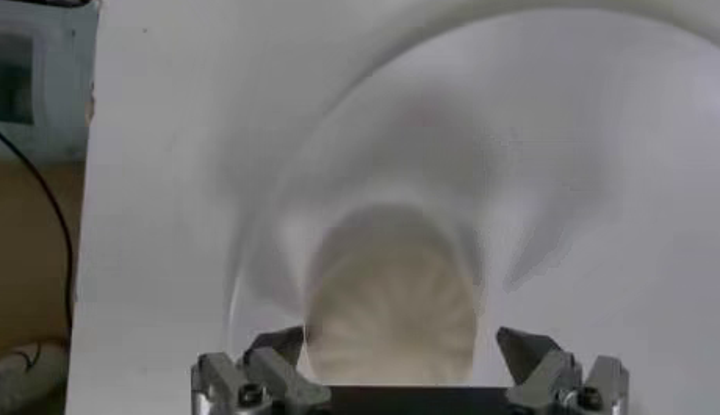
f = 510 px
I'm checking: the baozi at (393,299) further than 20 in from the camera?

No

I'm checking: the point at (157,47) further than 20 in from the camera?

No

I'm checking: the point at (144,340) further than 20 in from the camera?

No

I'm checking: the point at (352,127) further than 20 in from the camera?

No

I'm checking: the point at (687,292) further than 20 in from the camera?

No

